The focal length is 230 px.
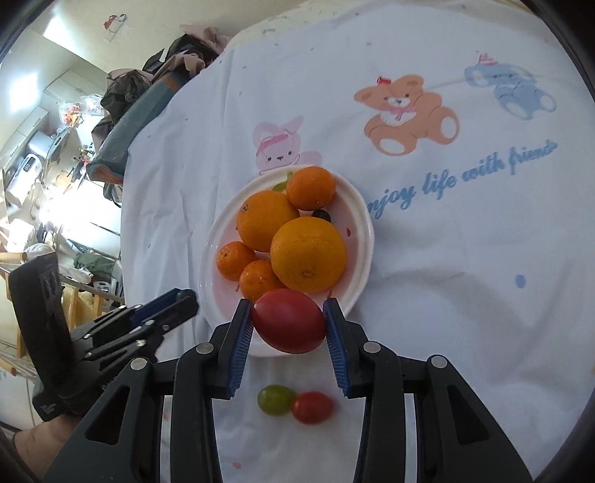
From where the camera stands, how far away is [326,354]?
0.173m

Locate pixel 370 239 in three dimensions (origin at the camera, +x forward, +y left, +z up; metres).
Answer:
(0.169, -0.063, 0.006)

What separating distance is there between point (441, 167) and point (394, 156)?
4.8cm

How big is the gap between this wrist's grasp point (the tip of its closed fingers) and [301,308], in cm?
2.4

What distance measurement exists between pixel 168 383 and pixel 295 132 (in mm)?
300

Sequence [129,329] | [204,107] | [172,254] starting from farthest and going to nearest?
[204,107]
[172,254]
[129,329]

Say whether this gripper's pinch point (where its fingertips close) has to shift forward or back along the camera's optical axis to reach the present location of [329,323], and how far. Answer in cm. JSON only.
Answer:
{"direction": "back", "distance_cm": 2.6}

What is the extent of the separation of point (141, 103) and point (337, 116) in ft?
1.963

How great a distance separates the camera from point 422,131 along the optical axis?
0.177 metres

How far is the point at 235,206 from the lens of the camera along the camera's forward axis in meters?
0.280

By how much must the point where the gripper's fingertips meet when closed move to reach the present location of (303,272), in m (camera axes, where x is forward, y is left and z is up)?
(0.043, -0.010, 0.017)

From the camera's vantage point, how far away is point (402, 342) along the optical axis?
0.457ft

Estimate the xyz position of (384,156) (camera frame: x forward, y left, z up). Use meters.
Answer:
(0.195, -0.092, 0.087)

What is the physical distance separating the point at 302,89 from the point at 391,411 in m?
0.390

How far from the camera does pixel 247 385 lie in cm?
19.9

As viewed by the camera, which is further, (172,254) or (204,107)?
(204,107)

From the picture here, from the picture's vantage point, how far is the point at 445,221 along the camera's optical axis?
148 millimetres

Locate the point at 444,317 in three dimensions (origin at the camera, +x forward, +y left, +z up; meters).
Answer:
(0.128, -0.110, -0.050)

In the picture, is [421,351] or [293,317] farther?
[421,351]

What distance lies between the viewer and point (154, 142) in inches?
16.67

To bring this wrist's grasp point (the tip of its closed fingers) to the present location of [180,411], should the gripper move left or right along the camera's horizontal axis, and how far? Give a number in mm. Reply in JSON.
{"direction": "left", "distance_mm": 31}

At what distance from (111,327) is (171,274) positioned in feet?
0.533

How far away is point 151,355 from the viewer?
0.123 meters

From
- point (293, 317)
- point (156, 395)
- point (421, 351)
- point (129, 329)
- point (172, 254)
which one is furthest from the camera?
point (172, 254)

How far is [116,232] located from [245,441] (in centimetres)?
264.8

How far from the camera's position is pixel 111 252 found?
1.927 meters

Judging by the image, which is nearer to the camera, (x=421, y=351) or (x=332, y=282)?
(x=421, y=351)
